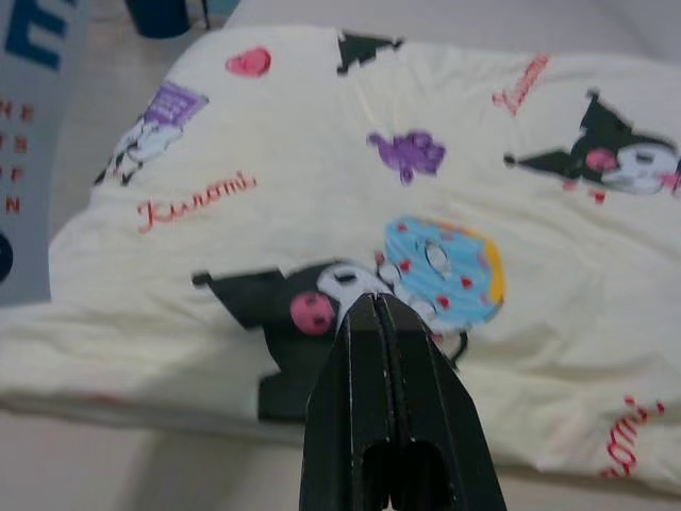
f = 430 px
greater camera distance (the point at <519, 367>, the point at <457, 61>) ... The point at <457, 61>
greater camera distance (the point at <40, 168>, the point at <139, 360>) ... The point at <139, 360>
greater camera distance (the point at <633, 231>, the point at <204, 125>) ... The point at <204, 125>
the point at <333, 169> depth from viewpoint ... 531 millimeters
the point at <333, 169> distance from the point at <40, 168> ... 333 millimeters
